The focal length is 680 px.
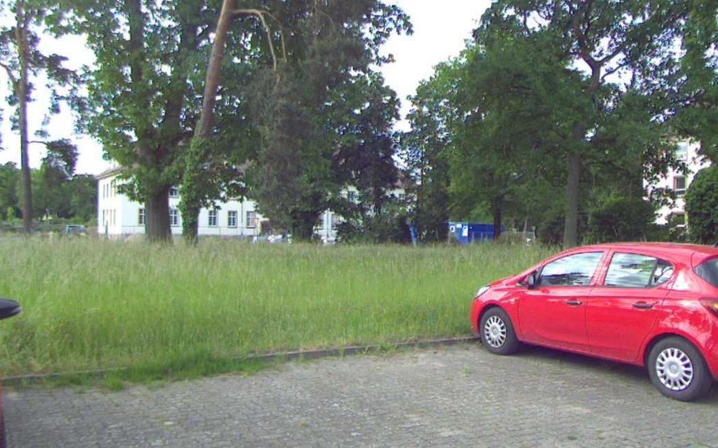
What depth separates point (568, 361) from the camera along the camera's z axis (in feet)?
26.4

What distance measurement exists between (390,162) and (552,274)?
47.5 metres

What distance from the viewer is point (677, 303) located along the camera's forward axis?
6.73m

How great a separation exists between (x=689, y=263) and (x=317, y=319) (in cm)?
454

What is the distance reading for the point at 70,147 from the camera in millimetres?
41459

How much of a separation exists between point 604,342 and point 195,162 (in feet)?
70.9

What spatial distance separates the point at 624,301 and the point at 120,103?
2757cm

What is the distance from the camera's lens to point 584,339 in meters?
7.67

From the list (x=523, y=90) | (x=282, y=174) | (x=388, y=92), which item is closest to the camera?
(x=282, y=174)

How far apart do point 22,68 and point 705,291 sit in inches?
1698

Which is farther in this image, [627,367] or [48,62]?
[48,62]

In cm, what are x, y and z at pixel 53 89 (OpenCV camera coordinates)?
(-1971, -833, 4353)

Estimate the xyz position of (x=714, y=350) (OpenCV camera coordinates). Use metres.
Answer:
(3.33, 1.15, 6.48)

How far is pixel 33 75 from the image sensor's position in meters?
42.0

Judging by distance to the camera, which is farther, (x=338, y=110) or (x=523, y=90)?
(x=338, y=110)

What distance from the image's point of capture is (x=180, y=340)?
7.84 m

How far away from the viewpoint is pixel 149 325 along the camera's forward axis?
7.95 metres

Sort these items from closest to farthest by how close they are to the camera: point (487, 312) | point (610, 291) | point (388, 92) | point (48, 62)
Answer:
point (610, 291)
point (487, 312)
point (48, 62)
point (388, 92)

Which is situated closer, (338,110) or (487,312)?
(487,312)

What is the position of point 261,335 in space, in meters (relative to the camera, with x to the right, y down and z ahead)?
(-1.21, 1.32, 8.32)

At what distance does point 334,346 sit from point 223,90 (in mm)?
20451

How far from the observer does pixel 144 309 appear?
8.10 metres

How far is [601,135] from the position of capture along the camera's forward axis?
105 feet
